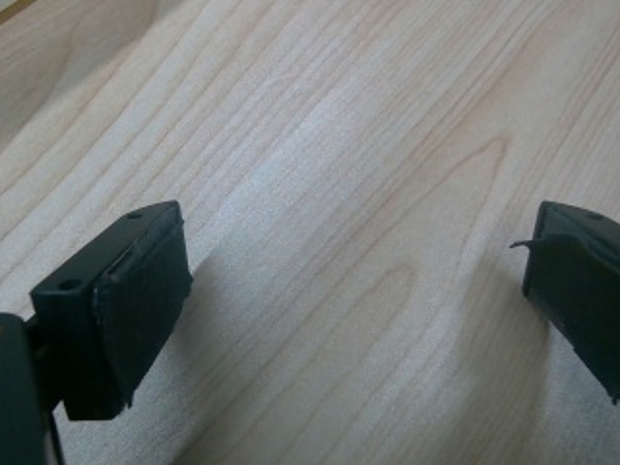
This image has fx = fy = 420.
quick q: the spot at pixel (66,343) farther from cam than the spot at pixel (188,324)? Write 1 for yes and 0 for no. 0
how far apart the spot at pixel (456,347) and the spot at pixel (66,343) Looks like 7.7 centimeters.
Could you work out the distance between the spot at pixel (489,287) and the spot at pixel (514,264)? That's roughly 0.9 centimeters.
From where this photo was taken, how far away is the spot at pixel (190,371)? I'd estimate 9.5 centimeters.
